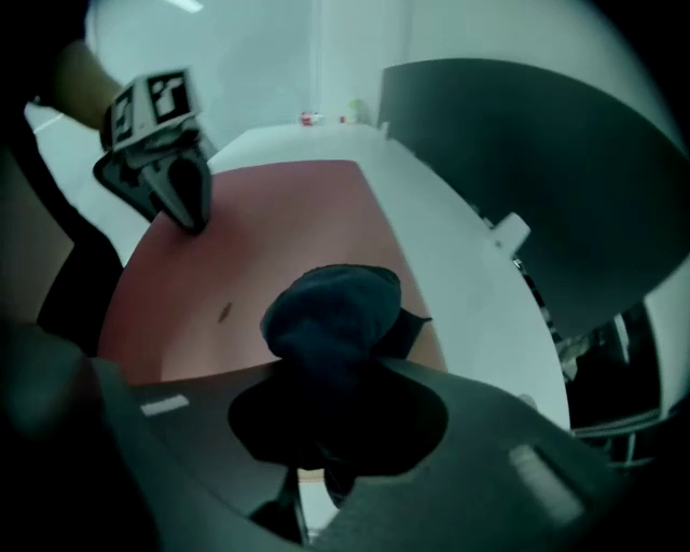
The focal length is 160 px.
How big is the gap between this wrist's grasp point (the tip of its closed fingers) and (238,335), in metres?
0.077

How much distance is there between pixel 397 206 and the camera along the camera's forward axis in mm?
227

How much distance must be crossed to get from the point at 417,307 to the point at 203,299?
0.658ft

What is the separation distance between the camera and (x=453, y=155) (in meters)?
0.242

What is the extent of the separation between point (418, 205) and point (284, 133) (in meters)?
0.643

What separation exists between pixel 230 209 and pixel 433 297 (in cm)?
29.0

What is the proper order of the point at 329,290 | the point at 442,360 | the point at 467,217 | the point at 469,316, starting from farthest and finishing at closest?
the point at 467,217
the point at 469,316
the point at 442,360
the point at 329,290

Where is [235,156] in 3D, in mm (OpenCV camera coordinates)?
(-310, -337, 357)

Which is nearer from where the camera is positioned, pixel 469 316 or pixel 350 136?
pixel 469 316

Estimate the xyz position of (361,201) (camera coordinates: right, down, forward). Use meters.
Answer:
(0.026, -0.108, 0.227)

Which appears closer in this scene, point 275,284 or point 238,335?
point 238,335

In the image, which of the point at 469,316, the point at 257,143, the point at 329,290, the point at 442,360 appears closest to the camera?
the point at 329,290

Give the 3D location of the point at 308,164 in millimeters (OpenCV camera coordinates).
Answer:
(-74, -233, 304)

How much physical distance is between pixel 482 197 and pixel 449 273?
6.96 inches

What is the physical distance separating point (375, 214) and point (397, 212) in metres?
0.035

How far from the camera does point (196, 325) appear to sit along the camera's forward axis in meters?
0.113

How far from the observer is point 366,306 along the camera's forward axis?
0.085m

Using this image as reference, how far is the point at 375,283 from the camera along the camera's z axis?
0.315 feet

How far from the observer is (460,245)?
0.628ft

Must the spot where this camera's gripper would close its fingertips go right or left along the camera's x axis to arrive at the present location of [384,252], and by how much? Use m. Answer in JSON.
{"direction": "right", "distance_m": 0.051}

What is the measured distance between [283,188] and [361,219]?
0.485ft

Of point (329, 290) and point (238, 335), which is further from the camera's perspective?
point (238, 335)

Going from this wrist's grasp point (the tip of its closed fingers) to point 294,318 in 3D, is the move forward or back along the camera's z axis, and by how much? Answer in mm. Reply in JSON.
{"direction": "back", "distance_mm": 30}

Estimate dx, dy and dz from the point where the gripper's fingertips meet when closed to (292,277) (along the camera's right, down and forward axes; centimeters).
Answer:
(-4.0, -5.0, 4.1)

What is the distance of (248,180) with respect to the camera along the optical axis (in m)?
0.261

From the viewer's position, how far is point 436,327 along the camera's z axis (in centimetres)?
12.8

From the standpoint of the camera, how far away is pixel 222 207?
21.0 cm
